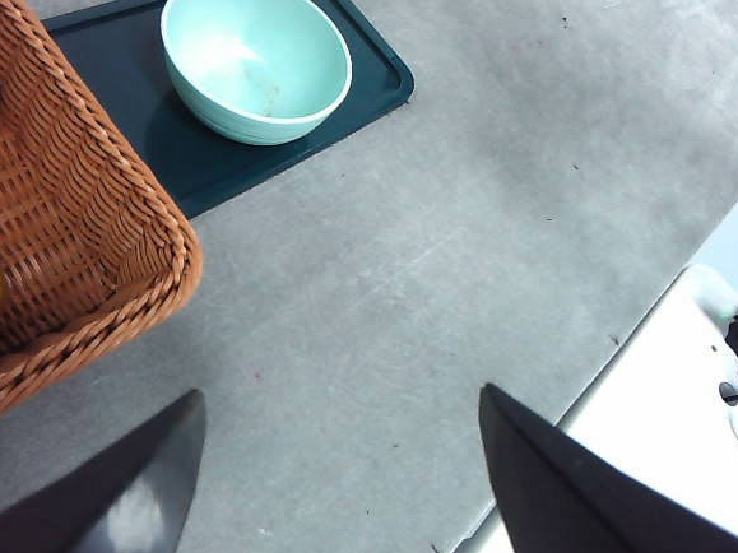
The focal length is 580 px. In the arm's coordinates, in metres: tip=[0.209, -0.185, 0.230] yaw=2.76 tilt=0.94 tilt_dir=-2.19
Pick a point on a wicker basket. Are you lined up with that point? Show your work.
Wicker basket: pixel (101, 254)
Going straight down, the gripper lands at: (221, 526)
Error right in the image ≈ -0.084 m
Error up in the image ≈ 0.130 m
Image right, in the arm's axes = (cos(yaw), sin(yaw)) = (cos(2.76), sin(2.76)) = (-0.928, 0.372)
Image up, in the arm's axes = (-sin(yaw), cos(yaw)) = (-0.372, -0.928)
Move = error right × image right + error up × image up = -0.084 × (-0.928, 0.372) + 0.130 × (-0.372, -0.928) = (0.030, -0.152) m
Target = tip + move = (0.209, -0.185) + (0.030, -0.152) = (0.239, -0.337) m
Length of the move = √(0.030² + (-0.152)²) = 0.155 m
Lined up (within 0.02 m)? 0.155 ≥ 0.02, so no
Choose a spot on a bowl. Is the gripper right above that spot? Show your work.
Bowl: pixel (256, 60)
Going straight down, the gripper lands at: (221, 526)
Error right in the image ≈ -0.011 m (measured parallel to the ground, though from here the point appears right of the landing spot)
Error up in the image ≈ 0.308 m
Image right, in the arm's axes = (cos(yaw), sin(yaw)) = (cos(2.76), sin(2.76)) = (-0.928, 0.372)
Image up, in the arm's axes = (-sin(yaw), cos(yaw)) = (-0.372, -0.928)
Move = error right × image right + error up × image up = -0.011 × (-0.928, 0.372) + 0.308 × (-0.372, -0.928) = (-0.104, -0.290) m
Target = tip + move = (0.209, -0.185) + (-0.104, -0.290) = (0.105, -0.475) m
Length of the move = √((-0.104)² + (-0.290)²) = 0.308 m
Lined up (within 0.02 m)? 0.308 ≥ 0.02, so no
